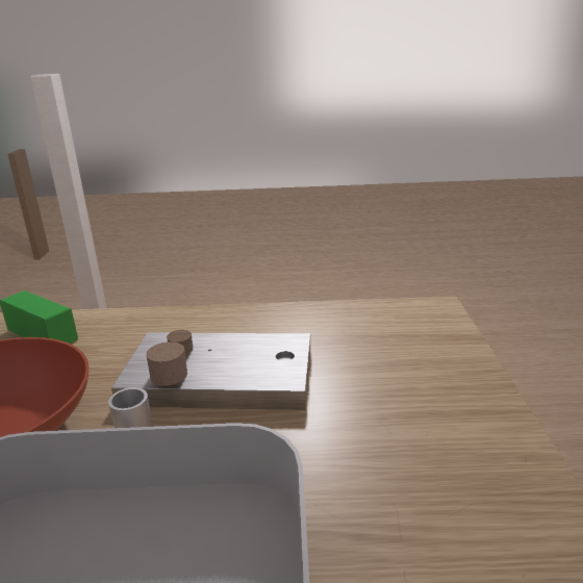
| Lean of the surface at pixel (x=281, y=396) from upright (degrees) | 3 |
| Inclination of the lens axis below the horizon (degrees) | 25 |
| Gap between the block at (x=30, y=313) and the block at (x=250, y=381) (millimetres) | 100 |
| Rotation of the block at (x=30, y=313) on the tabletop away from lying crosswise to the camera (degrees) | 35 |
